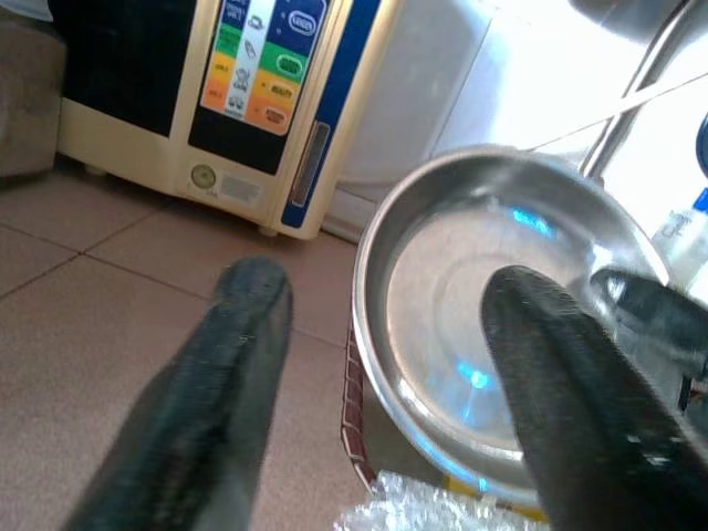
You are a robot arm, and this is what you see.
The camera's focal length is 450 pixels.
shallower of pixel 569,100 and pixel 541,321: Pixel 541,321
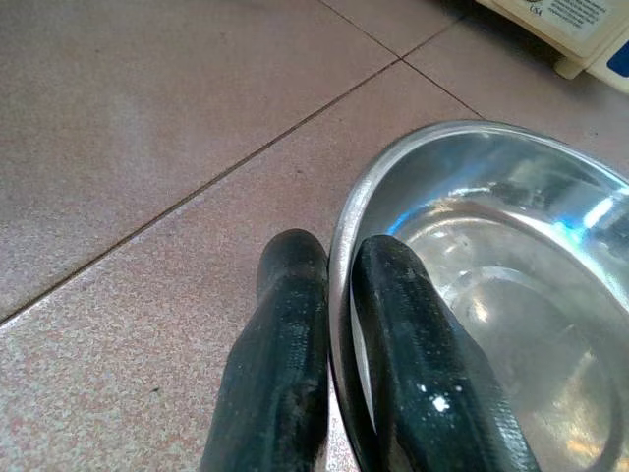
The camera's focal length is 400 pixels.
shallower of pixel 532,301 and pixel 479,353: Pixel 479,353
